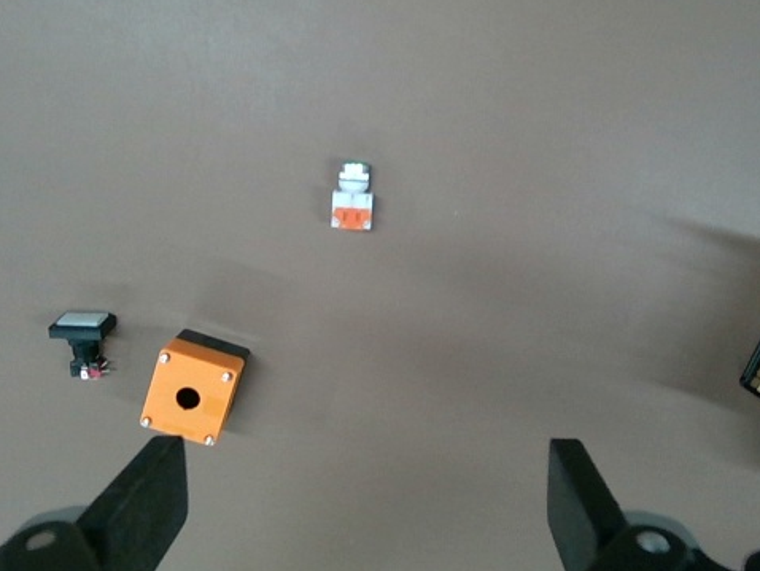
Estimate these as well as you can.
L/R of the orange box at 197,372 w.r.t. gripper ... Left.
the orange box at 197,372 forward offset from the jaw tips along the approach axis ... 38.4 cm.
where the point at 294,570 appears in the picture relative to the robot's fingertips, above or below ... Below.
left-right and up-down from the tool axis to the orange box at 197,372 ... 17.8 cm to the left; 9.2 cm down.
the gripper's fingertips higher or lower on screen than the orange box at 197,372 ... Lower.
